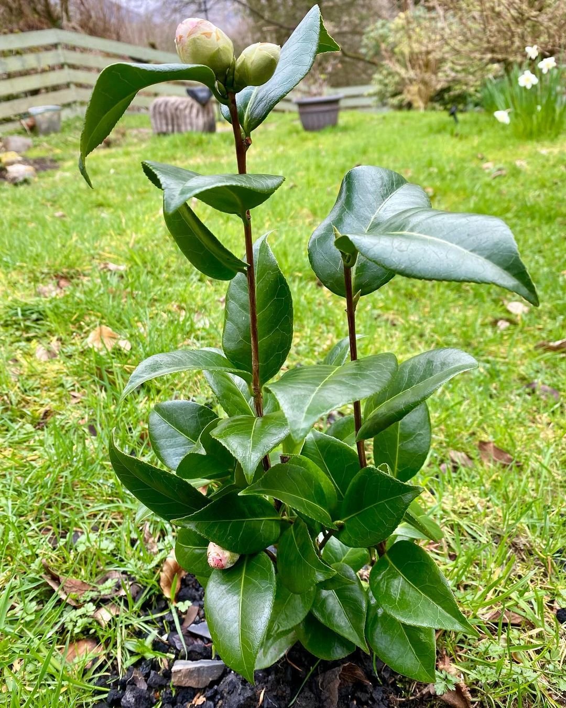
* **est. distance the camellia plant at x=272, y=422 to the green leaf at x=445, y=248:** 13.6 cm
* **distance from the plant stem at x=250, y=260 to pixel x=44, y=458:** 39.8 cm
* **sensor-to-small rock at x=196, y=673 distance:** 50.0 cm
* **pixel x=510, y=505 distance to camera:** 62.9 cm
